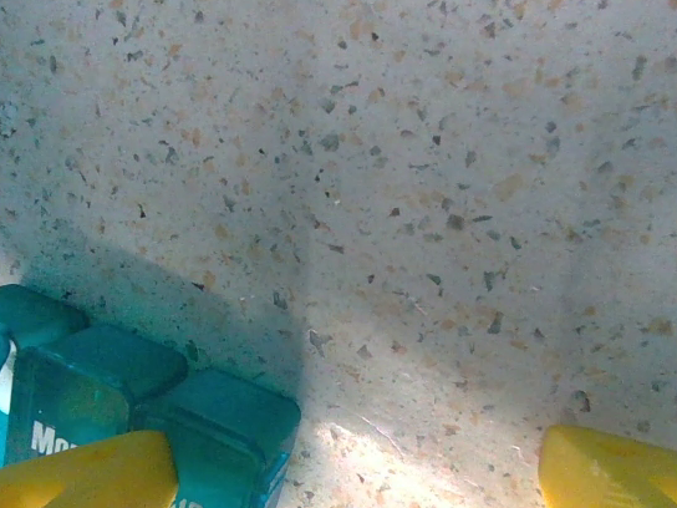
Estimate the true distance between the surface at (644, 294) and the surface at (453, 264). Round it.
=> 3 cm
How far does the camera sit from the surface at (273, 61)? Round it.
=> 10 cm
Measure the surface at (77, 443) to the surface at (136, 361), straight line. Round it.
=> 2 cm
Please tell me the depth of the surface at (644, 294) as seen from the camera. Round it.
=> 9 cm
